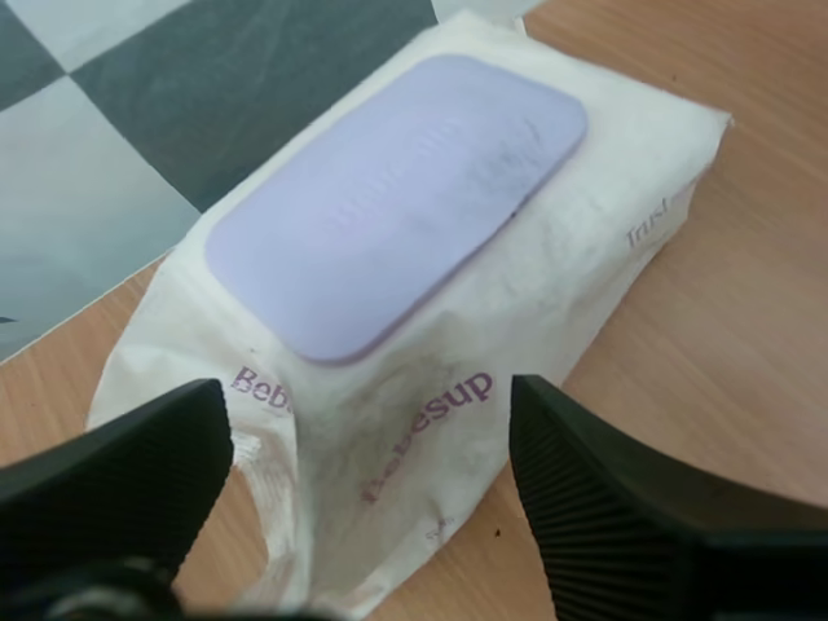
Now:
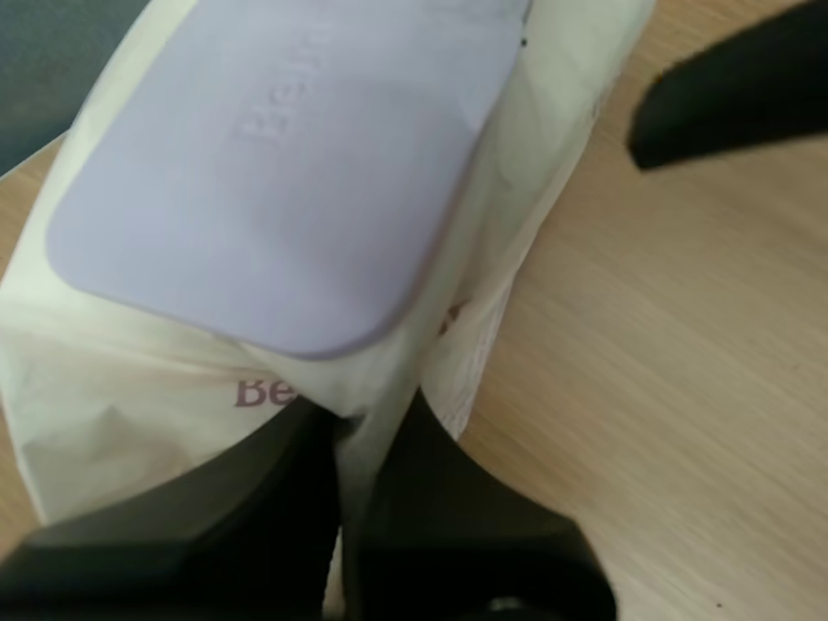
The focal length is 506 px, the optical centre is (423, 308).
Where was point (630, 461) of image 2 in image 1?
hidden
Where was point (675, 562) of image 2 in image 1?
hidden
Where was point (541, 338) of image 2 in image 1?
[657, 381]
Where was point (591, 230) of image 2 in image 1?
[716, 300]
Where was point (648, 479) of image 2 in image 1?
hidden
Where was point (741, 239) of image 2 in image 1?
out of view
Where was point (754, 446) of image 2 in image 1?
out of view
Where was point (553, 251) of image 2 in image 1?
[679, 313]
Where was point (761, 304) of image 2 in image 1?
out of view
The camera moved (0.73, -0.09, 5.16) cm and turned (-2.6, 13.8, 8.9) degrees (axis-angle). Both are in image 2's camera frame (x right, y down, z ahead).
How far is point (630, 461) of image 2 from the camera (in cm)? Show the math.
In image 1: hidden, so can't triangulate
Estimated depth ≈ 13.6 cm
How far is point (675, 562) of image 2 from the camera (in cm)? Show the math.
In image 1: hidden, so can't triangulate
Estimated depth ≈ 12.7 cm
